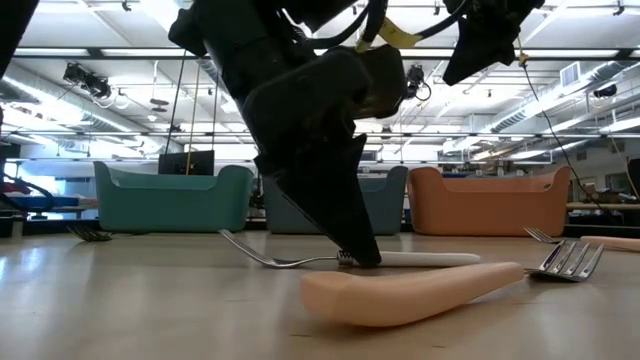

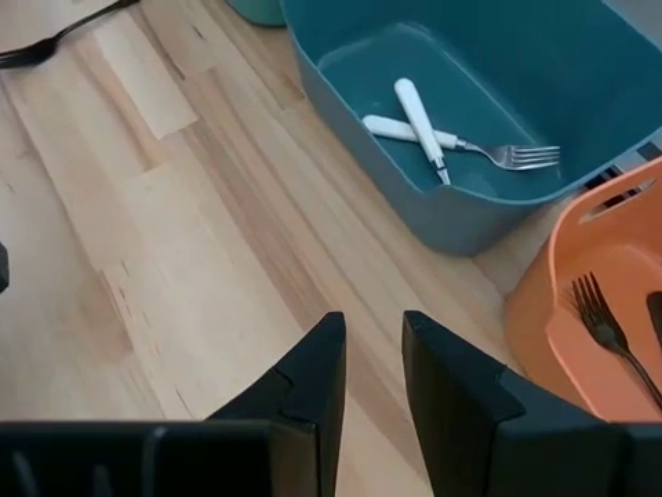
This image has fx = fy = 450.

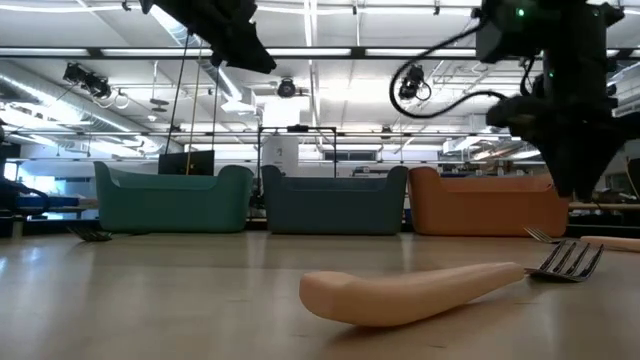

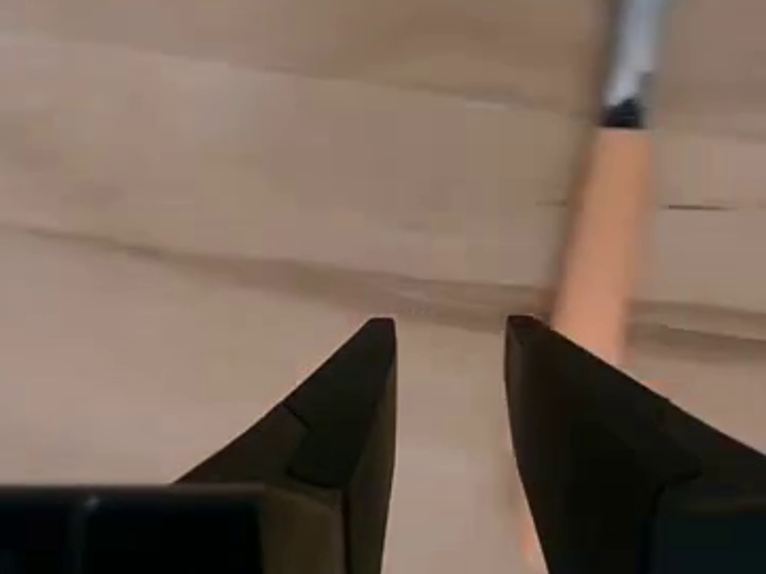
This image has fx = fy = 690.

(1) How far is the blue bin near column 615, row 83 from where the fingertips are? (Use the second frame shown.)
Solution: 32.3 cm
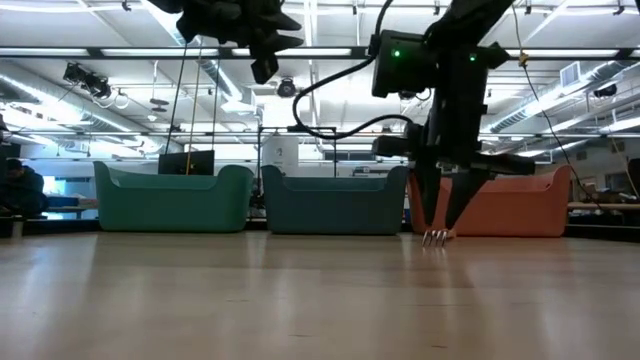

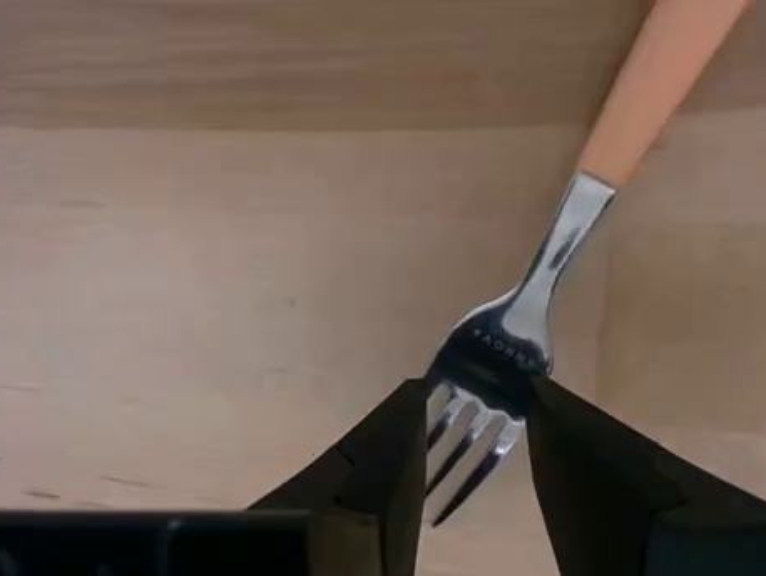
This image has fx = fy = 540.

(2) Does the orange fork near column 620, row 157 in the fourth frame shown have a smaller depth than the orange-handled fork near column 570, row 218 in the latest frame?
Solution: nope
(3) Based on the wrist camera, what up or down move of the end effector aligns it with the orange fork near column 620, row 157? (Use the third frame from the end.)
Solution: 1.6 cm up
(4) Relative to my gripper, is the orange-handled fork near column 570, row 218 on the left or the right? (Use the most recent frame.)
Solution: right
